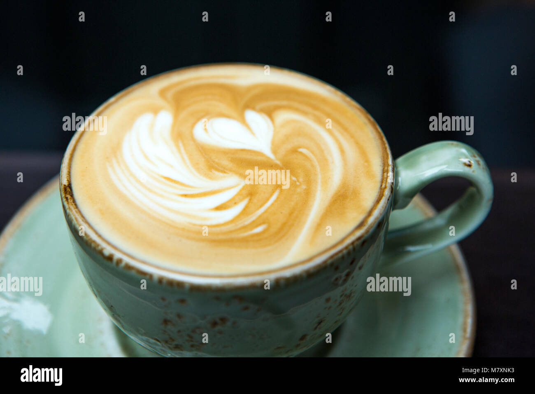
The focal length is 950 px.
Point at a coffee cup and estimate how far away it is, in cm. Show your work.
Pixel: (246, 218)
Edges: (66, 218), (490, 195)
Apparent size = √((490 - 66)² + (218 - 195)²) = 425 px
Real size ≈ 12.1 cm
Depth = focal length · real size / apparent size = 950 · 12.1 / 425 = 27.0 cm
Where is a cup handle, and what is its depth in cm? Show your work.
Pixel: (449, 217)
Edges: (401, 262), (469, 146)
Apparent size = √((469 - 401)² + (262 - 146)²) = 134 px
Real size ≈ 4.0 cm
Depth = focal length · real size / apparent size = 950 · 4.0 / 134 = 28.4 cm
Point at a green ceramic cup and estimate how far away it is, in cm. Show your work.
Pixel: (291, 285)
Edges: (108, 311), (490, 205)
Apparent size = √((490 - 108)² + (311 - 205)²) = 396 px
Real size ≈ 10.8 cm
Depth = focal length · real size / apparent size = 950 · 10.8 / 396 = 25.9 cm
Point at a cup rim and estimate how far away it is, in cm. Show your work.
Pixel: (222, 279)
Edges: (67, 223), (391, 196)
Apparent size = √((391 - 67)² + (223 - 196)²) = 325 px
Real size ≈ 8.6 cm
Depth = focal length · real size / apparent size = 950 · 8.6 / 325 = 25.1 cm
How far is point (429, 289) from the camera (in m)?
0.318
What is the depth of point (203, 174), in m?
0.277
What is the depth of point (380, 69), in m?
0.436
